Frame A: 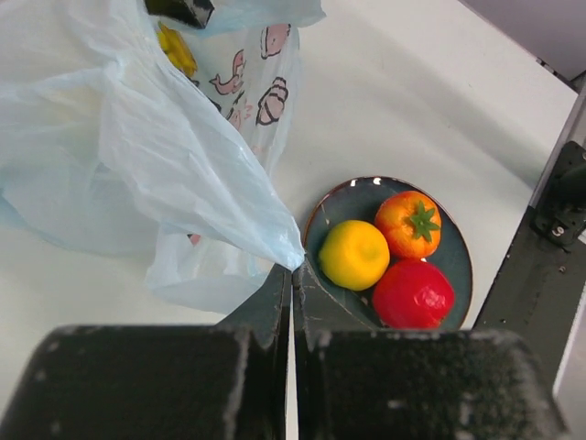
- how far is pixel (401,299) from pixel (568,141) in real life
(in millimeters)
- 463 millimeters
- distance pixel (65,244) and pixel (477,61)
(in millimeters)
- 671 millimeters
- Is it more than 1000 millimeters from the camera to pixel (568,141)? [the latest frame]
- no
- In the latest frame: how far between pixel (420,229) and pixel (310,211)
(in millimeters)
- 130 millimeters
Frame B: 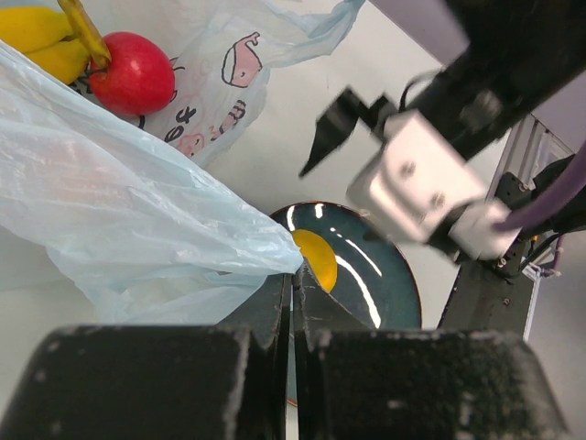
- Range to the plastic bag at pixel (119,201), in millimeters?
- 133 millimeters
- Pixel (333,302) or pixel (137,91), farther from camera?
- pixel (137,91)
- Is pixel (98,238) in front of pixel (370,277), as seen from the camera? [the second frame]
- yes
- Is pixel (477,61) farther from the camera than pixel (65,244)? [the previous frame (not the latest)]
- yes
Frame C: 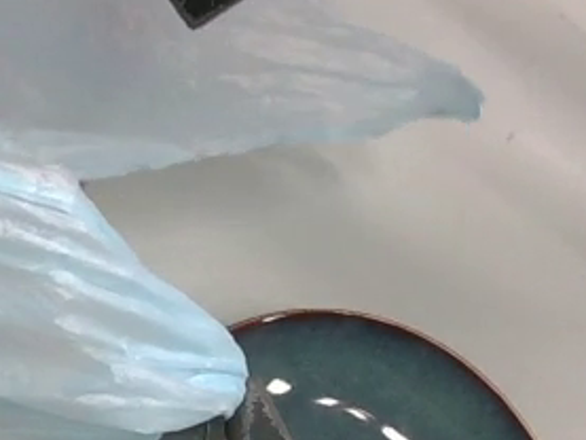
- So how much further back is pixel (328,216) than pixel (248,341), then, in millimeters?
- 63 millimeters
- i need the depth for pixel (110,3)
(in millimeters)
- 411 millimeters
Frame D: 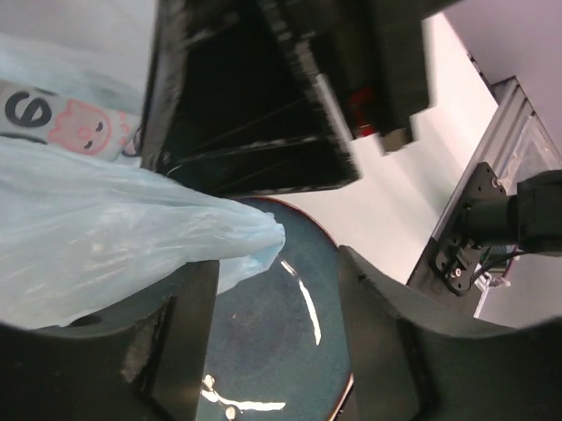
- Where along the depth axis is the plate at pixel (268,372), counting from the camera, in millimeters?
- 298 millimeters
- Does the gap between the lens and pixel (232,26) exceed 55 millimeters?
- yes
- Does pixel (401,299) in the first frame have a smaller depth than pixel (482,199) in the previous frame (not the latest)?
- yes
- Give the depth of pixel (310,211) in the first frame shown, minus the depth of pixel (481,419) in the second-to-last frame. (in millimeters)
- 72 millimeters
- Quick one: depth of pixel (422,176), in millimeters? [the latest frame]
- 449 millimeters
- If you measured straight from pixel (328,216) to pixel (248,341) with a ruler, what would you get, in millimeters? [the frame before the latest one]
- 89 millimeters
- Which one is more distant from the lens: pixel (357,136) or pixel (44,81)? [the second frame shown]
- pixel (357,136)
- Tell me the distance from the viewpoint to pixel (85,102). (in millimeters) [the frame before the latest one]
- 382 millimeters
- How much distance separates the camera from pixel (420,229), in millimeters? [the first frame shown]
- 385 millimeters
